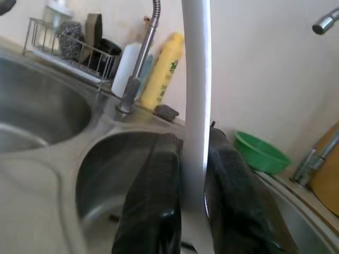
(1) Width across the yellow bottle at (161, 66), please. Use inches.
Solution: I'd put it at 1.8 inches.
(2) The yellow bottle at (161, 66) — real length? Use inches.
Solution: It's 7.4 inches long.
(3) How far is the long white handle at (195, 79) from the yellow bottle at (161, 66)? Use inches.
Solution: Straight line: 17.3 inches.
